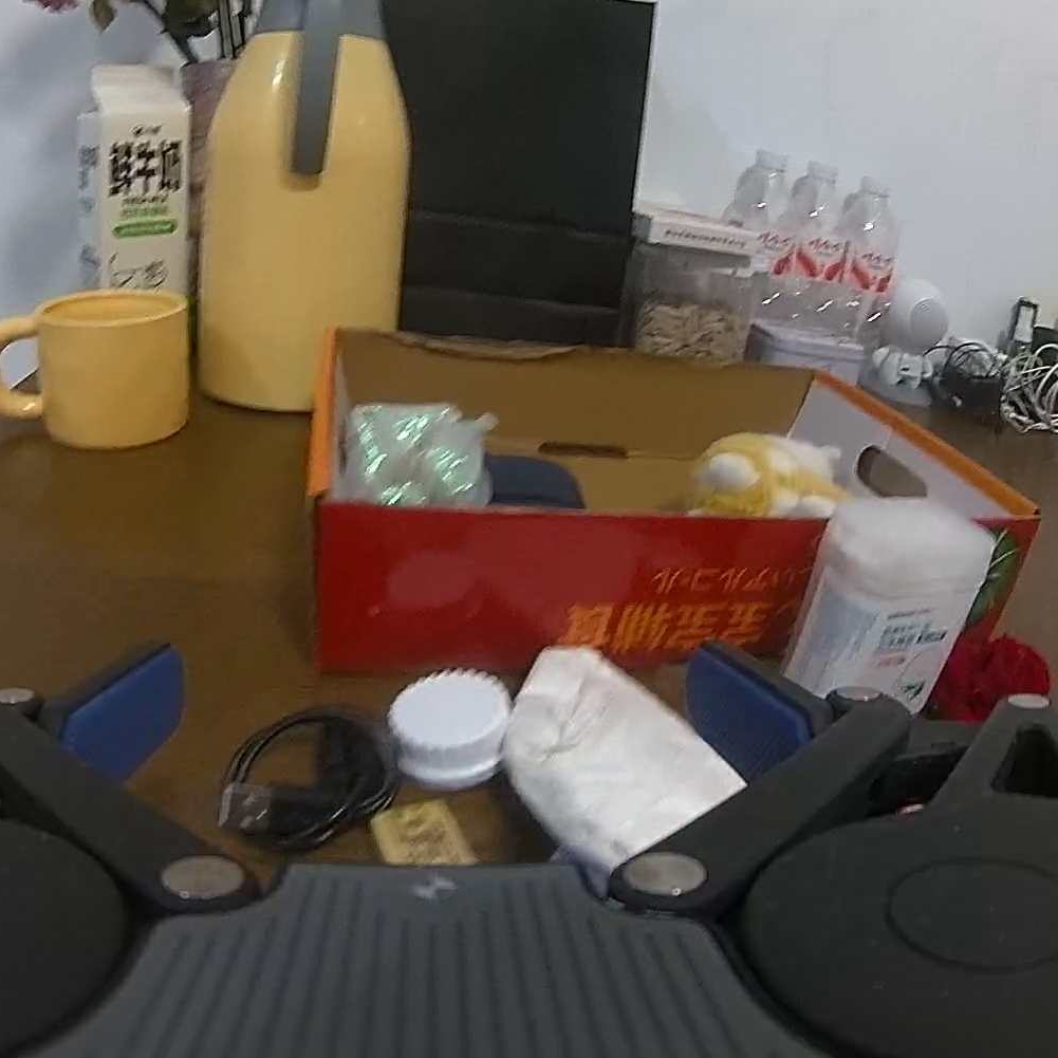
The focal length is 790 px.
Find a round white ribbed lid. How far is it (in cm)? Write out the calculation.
Location: (449, 717)
Endpoints: (389, 730), (504, 730)
Apparent span = 504 − 389 = 115 px
Physical span ≈ 3.5 cm
Depth = focal length × physical span ÷ apparent span = 790 × 3.5 ÷ 115 = 24.0 cm
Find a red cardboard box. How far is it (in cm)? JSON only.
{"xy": [637, 578], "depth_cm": 26.6}
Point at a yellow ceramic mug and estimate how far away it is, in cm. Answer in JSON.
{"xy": [109, 350], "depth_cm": 41.3}
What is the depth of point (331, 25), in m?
0.394
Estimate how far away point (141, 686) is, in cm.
11.7
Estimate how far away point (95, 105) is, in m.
0.505
